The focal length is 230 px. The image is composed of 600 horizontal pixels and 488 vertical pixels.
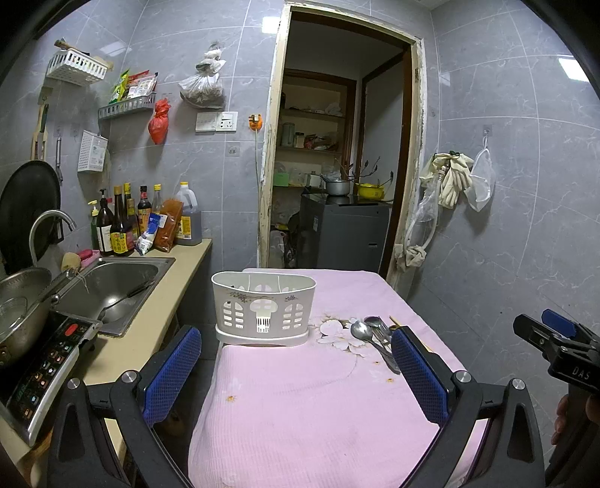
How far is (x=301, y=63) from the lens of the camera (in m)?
1.61

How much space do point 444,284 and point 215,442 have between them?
109.4cm

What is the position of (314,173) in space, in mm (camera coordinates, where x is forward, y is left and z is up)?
(2145, -173, 859)

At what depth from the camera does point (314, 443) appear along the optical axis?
239mm

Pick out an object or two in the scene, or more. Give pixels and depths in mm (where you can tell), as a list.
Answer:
- pink cloth (307, 405): 302 mm
- white utensil holder (263, 311): 390 mm
- steel sink (112, 289): 653 mm
- open doorway (337, 150): 2103 mm
- induction cooker (45, 368)
- counter (157, 315): 445 mm

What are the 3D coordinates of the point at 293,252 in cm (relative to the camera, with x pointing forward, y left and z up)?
(206.1, 2.6, 7.9)

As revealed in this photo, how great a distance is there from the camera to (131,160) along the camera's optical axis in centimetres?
74.8

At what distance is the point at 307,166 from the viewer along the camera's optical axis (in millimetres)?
2169

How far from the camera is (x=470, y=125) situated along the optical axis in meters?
0.67

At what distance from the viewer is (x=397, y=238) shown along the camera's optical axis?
113.9cm

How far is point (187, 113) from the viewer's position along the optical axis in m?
0.73

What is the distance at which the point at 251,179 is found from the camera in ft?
2.93

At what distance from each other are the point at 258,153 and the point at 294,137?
1.37m

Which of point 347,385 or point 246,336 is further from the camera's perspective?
point 246,336

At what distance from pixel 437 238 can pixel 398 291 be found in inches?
15.24

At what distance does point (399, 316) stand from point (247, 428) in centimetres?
46.0

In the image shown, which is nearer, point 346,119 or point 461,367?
point 461,367

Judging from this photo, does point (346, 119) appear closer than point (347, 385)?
No
